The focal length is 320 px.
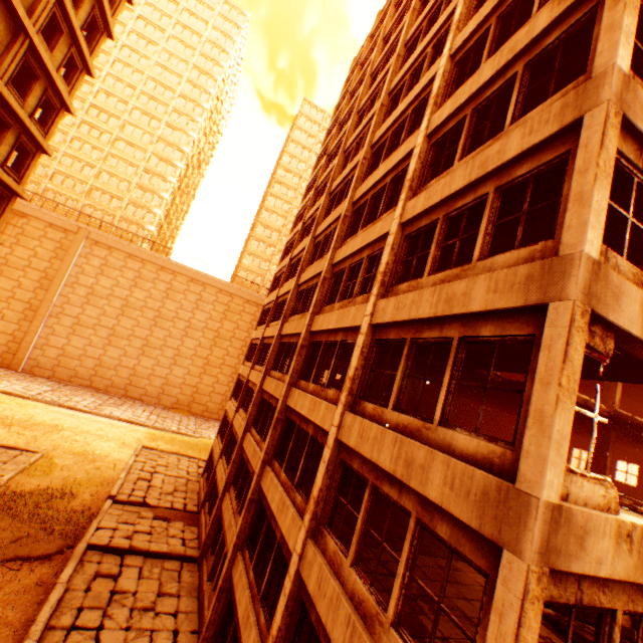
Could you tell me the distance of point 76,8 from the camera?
686 inches

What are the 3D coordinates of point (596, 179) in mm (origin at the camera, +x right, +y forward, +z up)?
(3629, 4246, 1878)

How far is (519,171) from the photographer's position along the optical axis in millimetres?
5715

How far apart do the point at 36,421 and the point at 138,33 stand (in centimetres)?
6201

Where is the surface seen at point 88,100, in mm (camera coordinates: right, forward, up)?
(-35720, 49375, 33868)

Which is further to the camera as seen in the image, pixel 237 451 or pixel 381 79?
pixel 381 79

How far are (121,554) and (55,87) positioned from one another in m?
24.4

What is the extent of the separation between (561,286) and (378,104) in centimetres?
1524

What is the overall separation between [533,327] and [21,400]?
3869cm

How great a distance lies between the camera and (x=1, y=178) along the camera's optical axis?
16.3 m

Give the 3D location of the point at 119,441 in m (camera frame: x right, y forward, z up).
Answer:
(-17.15, 27.23, -10.17)

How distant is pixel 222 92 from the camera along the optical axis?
203ft

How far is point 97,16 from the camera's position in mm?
19094

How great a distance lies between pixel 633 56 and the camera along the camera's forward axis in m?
6.54

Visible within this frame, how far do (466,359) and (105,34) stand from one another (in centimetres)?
2863

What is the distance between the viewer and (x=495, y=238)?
28.7ft

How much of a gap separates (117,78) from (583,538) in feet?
237

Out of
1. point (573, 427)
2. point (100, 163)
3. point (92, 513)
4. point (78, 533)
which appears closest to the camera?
point (78, 533)

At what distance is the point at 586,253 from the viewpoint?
13.3 ft

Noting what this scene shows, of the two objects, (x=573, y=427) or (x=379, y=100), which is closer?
(x=379, y=100)

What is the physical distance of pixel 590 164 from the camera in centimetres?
437

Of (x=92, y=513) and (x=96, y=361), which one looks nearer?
(x=92, y=513)

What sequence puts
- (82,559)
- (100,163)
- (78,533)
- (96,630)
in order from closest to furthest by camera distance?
(96,630) → (82,559) → (78,533) → (100,163)
